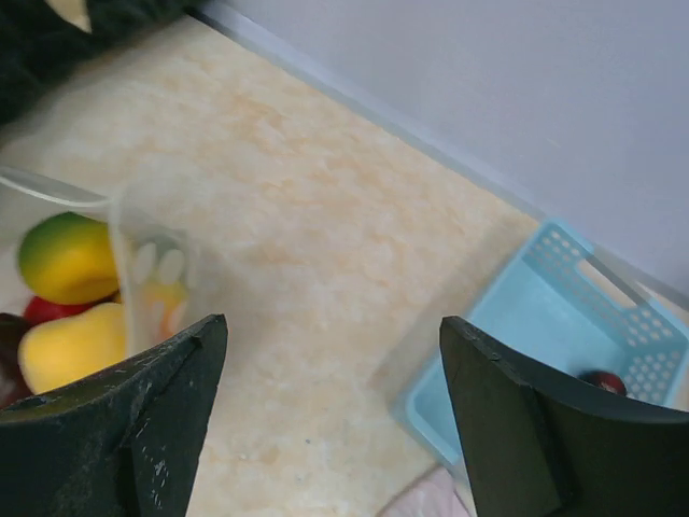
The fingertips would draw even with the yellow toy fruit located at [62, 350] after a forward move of 1 inch.
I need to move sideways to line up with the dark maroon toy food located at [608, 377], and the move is 12 inches to the right.
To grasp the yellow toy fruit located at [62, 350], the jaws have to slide left.
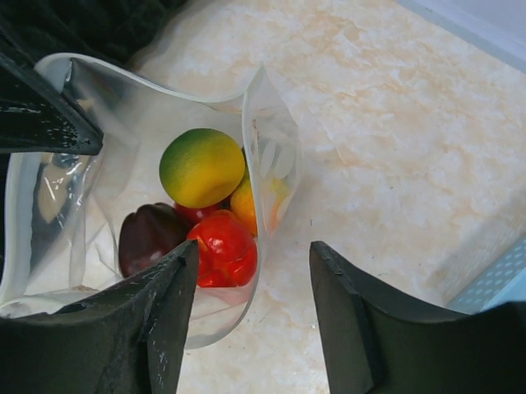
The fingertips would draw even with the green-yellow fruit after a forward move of 4 inches.
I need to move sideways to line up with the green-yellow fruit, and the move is 2 inches to the left.
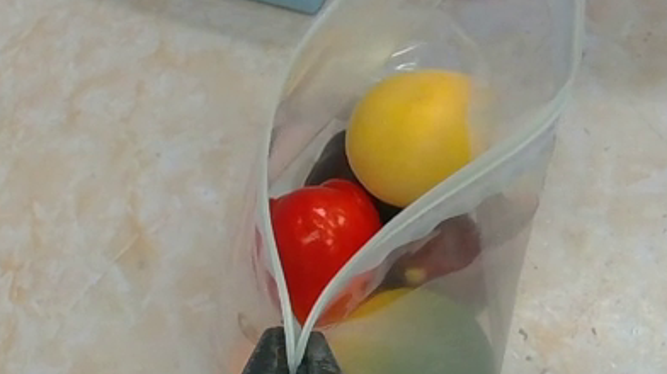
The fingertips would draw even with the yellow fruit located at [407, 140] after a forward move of 5 inches.
